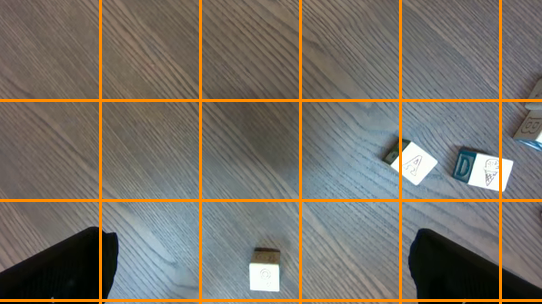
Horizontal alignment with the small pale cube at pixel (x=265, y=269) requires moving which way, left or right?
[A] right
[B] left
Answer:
A
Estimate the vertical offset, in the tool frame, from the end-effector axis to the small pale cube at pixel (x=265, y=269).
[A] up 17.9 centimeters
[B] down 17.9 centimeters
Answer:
B
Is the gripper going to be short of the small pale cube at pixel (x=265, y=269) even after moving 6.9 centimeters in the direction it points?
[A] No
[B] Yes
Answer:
B
